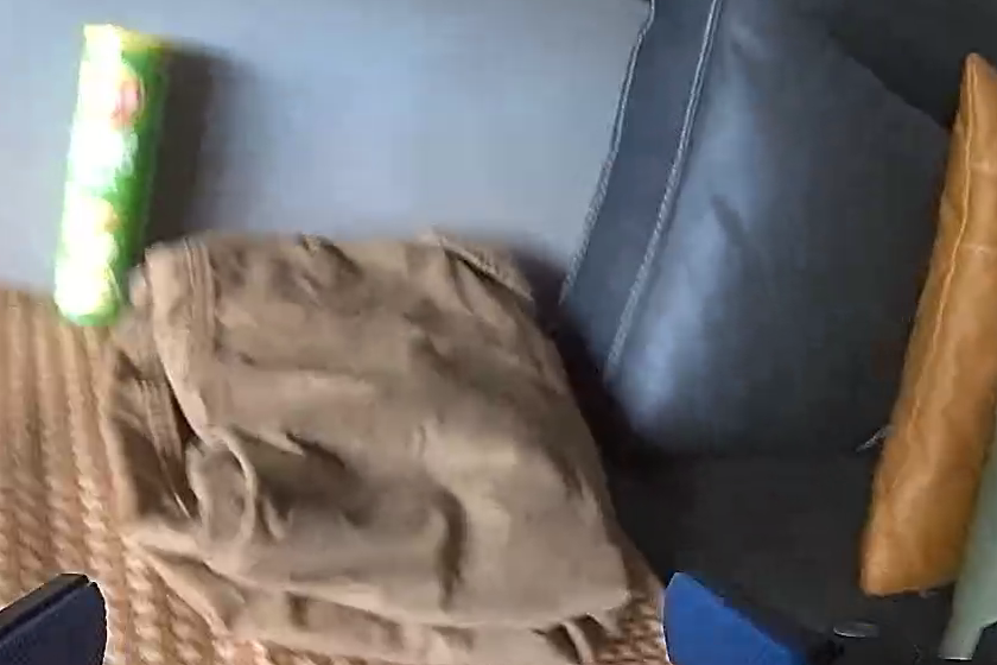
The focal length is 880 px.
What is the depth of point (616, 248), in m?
0.71
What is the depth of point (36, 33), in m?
0.57
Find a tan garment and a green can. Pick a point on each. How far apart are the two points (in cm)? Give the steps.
Tan garment: pixel (355, 460), depth ≈ 48.4 cm
Green can: pixel (125, 68), depth ≈ 56.9 cm
Offset in the image plane ≈ 30.4 cm
Depth offset = 56.9 - 48.4 = 8.5 cm
Total distance = sqrt(offset in the image plane^2 + depth offset^2) = sqrt(30.4^2 + 8.5^2) = 31.6 cm
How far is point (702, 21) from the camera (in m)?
0.62
